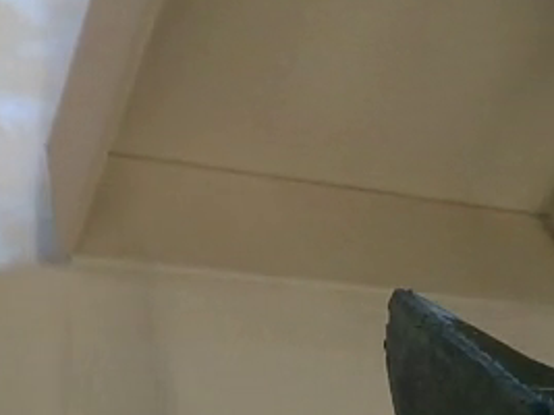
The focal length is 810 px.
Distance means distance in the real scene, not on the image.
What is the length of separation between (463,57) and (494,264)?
10.3 cm

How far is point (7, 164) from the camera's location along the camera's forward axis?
0.321 m

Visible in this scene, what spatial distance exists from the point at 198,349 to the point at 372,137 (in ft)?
0.400

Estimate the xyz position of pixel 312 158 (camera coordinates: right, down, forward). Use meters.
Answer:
(0.014, -0.021, 0.356)

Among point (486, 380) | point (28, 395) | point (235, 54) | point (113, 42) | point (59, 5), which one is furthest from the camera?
point (59, 5)

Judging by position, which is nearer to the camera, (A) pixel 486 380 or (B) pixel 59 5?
(A) pixel 486 380

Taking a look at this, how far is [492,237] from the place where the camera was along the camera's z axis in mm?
400

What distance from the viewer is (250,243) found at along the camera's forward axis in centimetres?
33.0

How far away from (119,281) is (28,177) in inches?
2.55

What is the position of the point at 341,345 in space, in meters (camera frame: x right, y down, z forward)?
(0.024, 0.054, 0.328)

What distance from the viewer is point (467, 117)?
14.34 inches

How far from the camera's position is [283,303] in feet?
1.062

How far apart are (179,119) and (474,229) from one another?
157 mm

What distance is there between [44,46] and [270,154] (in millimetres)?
112

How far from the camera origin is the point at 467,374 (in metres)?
0.115

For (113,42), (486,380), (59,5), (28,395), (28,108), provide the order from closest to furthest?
(486,380) → (113,42) → (28,395) → (28,108) → (59,5)

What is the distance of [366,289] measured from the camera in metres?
0.348

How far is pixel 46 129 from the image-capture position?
1.102ft

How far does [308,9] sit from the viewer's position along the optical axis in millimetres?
302

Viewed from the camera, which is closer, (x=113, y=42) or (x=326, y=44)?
(x=113, y=42)

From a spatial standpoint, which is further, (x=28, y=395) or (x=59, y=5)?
(x=59, y=5)

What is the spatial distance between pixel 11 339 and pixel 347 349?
132 mm

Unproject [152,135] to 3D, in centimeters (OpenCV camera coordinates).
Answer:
(-5.0, -2.9, 32.3)
